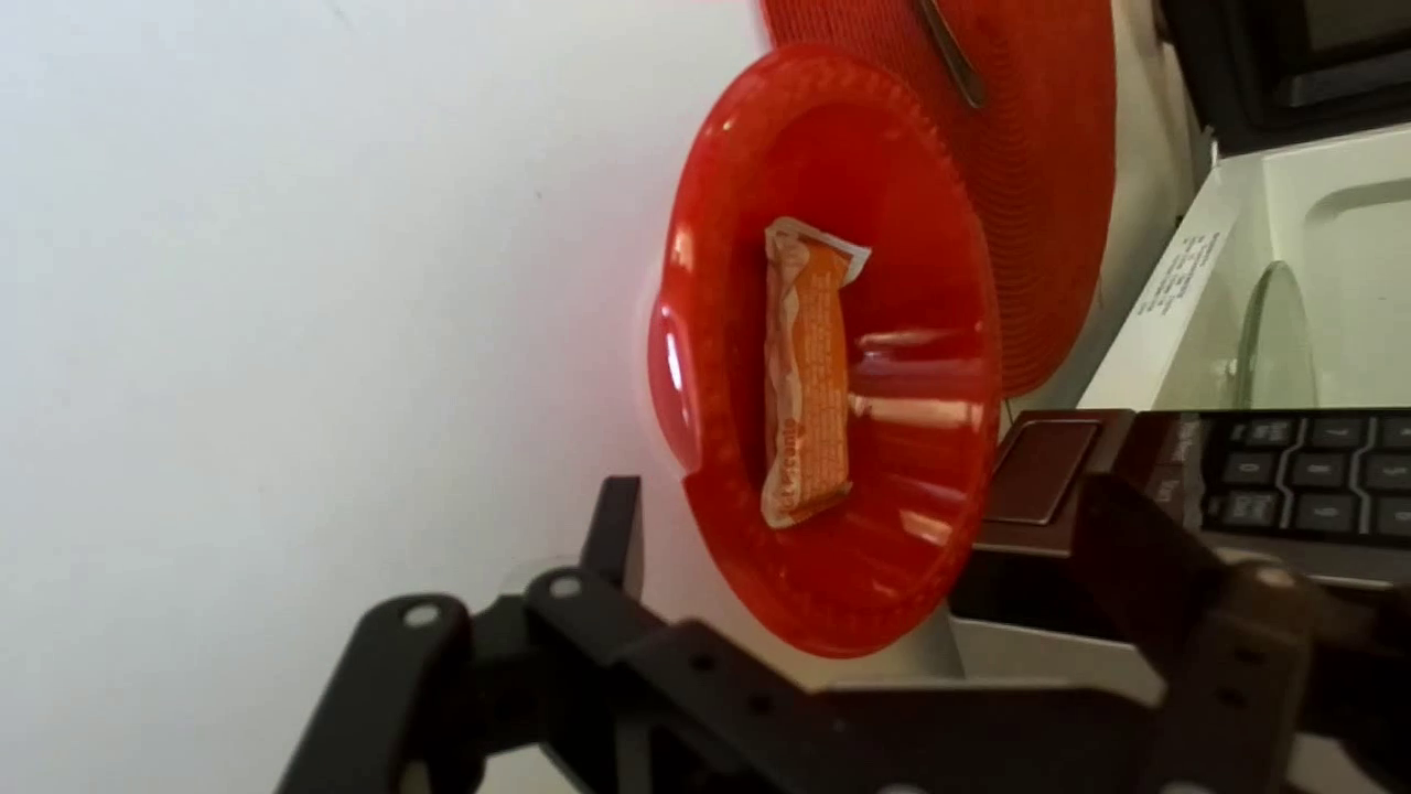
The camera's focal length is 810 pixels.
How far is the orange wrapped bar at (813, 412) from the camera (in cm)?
24.1
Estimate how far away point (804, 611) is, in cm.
17.3
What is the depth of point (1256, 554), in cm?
21.5
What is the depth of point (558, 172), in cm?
19.0
